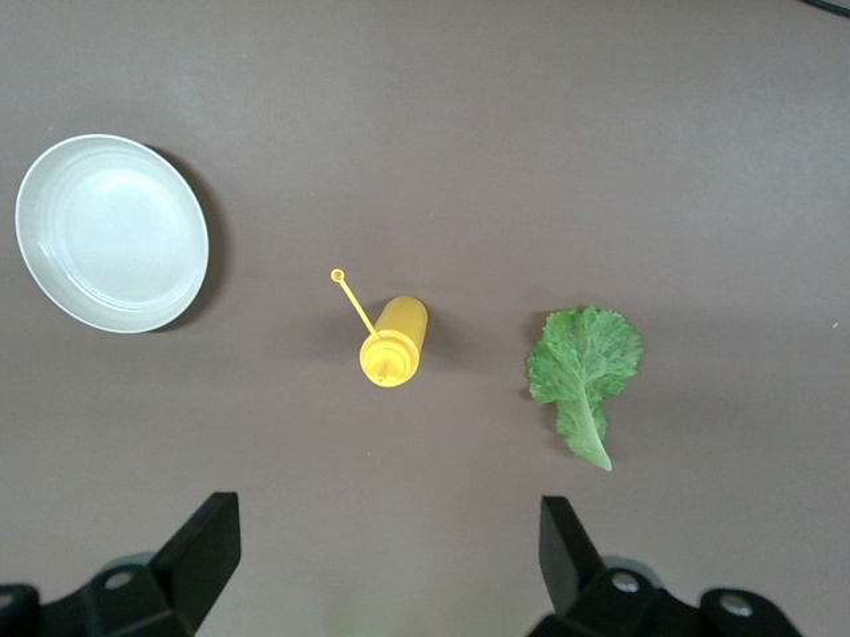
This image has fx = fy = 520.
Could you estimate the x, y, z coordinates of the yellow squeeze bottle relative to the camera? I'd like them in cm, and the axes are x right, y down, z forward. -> (-2.9, 2.3, 40.0)
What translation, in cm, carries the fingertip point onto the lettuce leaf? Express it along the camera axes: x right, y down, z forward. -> (17.5, -2.9, 36.2)
